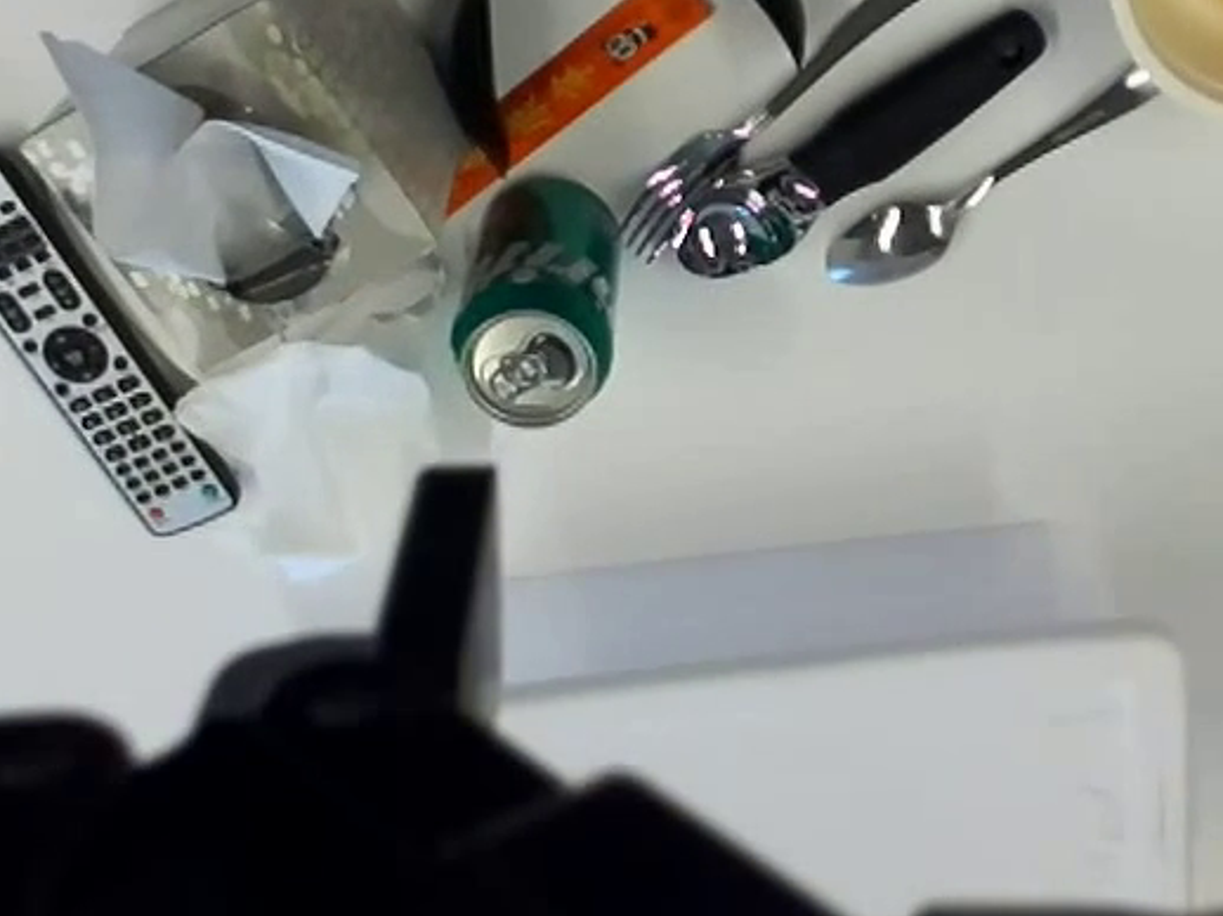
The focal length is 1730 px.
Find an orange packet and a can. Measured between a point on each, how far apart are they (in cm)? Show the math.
Orange packet: pixel (659, 15), depth ≈ 74.1 cm
Can: pixel (534, 322), depth ≈ 67.6 cm
Gap across the image ≈ 14.1 cm
Depth gap = 74.1 - 67.6 = 6.5 cm
Total distance = √(gap across the image² + depth gap²) = √(14.1² + 6.5²) = 15.5 cm
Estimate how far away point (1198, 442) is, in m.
0.842
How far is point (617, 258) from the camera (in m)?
0.799
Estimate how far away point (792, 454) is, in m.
0.854
